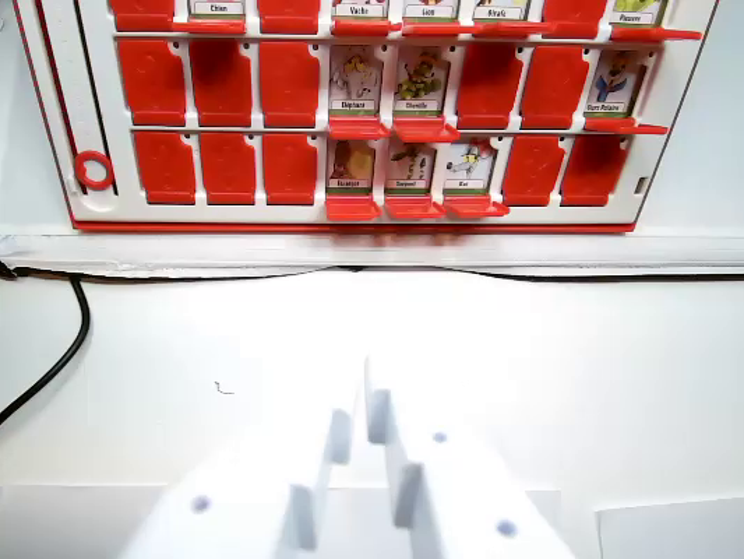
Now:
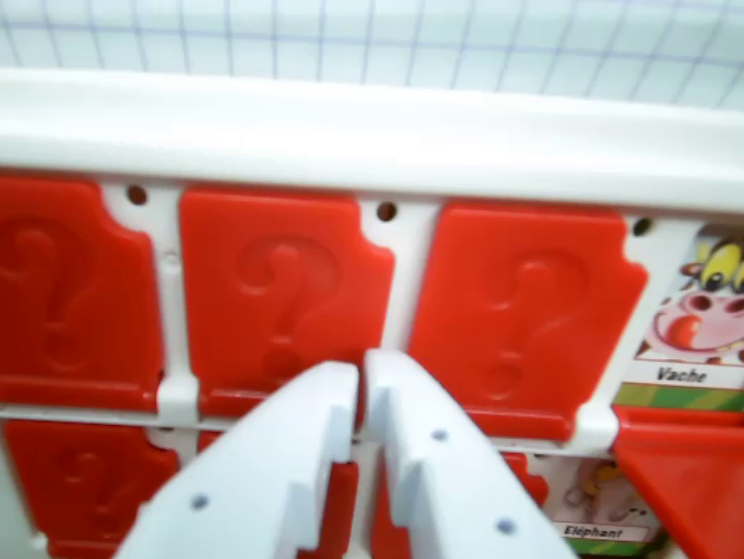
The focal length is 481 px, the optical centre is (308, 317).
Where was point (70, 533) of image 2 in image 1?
[140, 105]
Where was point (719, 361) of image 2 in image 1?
[370, 1]
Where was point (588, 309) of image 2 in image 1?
out of view
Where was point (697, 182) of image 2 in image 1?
out of view
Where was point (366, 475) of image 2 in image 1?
[253, 62]
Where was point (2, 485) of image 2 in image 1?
[115, 76]
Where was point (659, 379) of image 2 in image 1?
[352, 12]
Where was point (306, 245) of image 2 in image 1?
out of view
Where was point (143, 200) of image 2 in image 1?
out of view
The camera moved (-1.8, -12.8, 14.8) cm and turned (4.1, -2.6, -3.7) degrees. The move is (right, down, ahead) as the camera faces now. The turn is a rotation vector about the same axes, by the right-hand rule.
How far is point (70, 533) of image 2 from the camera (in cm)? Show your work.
In image 1: (140, 105)
Lens distortion: small
With the camera's turn undone = (140, 105) rotated by (-4.1, 2.6, 3.7) degrees = (181, 138)
Shift in y = 138 − 533 = -395 px
Pixels from centre = 138 − 317 = -179 px
Depth = (focal length × move down − pixels from centre × move ahead) / shift = (481 × (-12.8) − (-179) × 14.8) / (-395) = (-6156.8 − (-2649.2)) / (-395) = -3507.6 / (-395) = 8.9 cm
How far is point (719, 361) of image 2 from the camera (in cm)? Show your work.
In image 1: (370, 1)
Lens distortion: small
With the camera's turn undone = (370, 1) rotated by (-4.1, 2.6, 3.7) degrees = (408, 51)
Shift in x = 408 − 719 = -311 px
Pixels from centre = 408 − 308 = 100 px
Depth = (focal length × move right − pixels from centre × move ahead) / shift = (481 × (-1.8) − 100 × 14.8) / (-311) = (-865.8 − 1480) / (-311) = -2345.8 / (-311) = 7.5 cm
